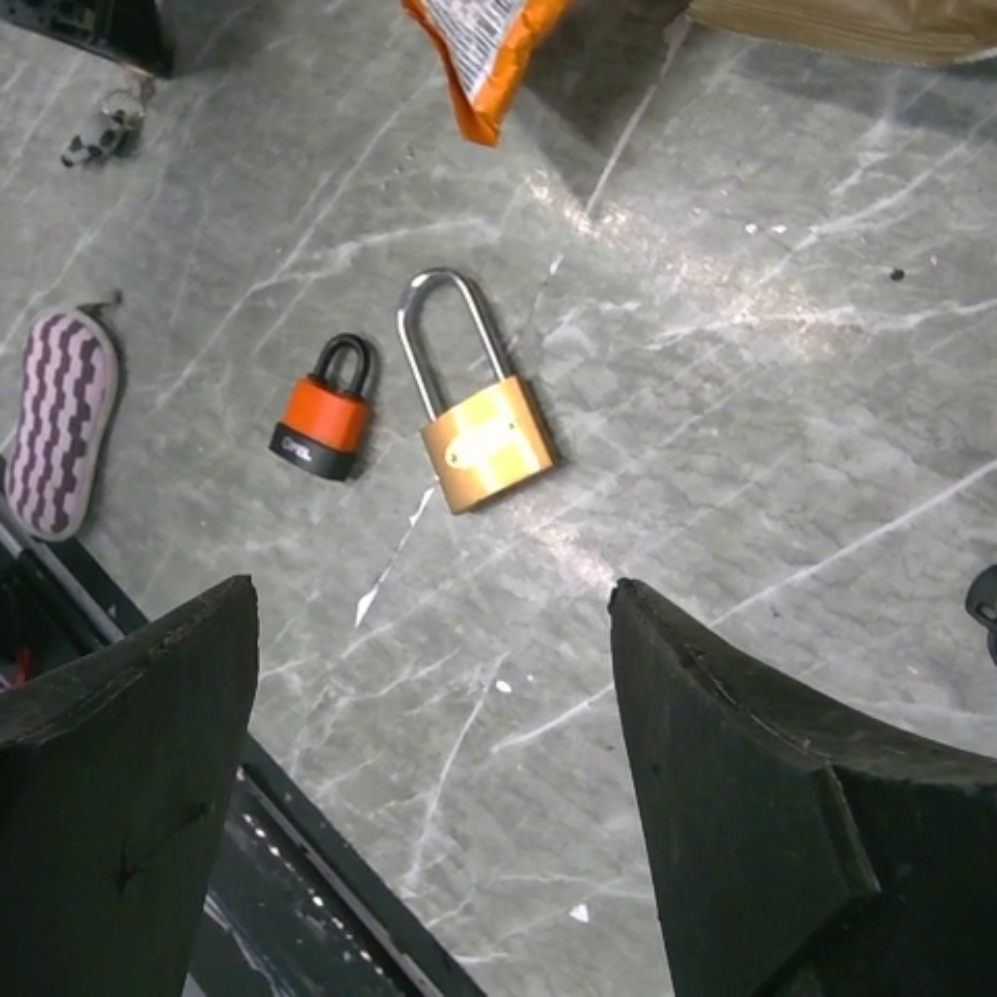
Q1. In image pixel coordinates, with x growing rightward, does the orange padlock located at 318,435 have a smaller x value than the brass padlock located at 484,445?
A1. yes

Q2. If this image were shown on a transparent display and viewed from its back, is the brass padlock located at 484,445 to the left or right of the orange padlock located at 318,435?
A2. left

